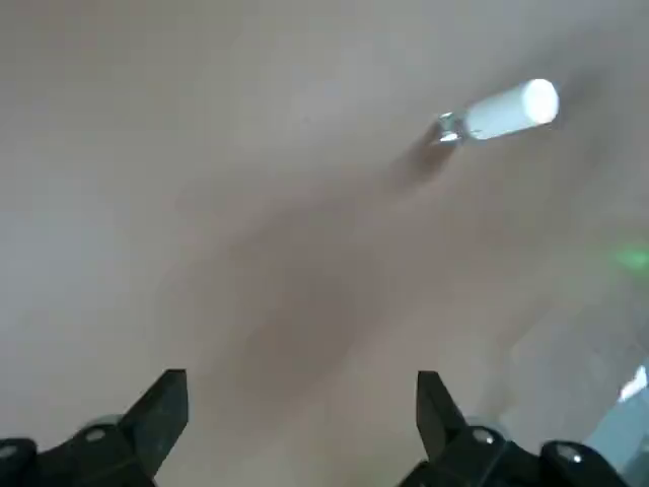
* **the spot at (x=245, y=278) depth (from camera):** 22.0 in
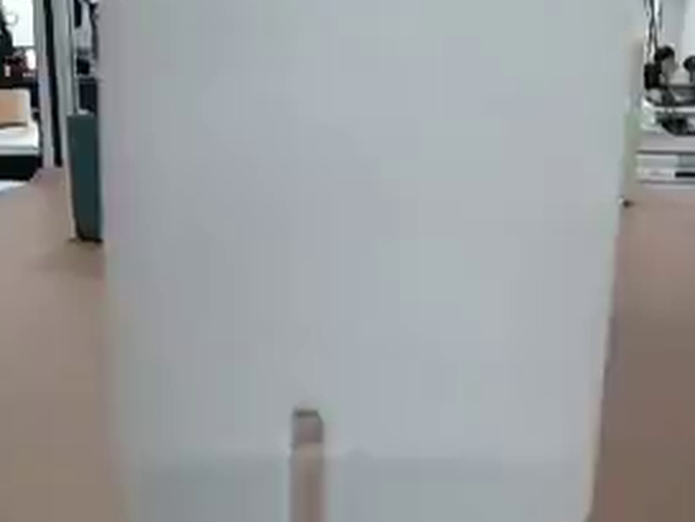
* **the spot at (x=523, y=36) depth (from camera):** 4.1 in
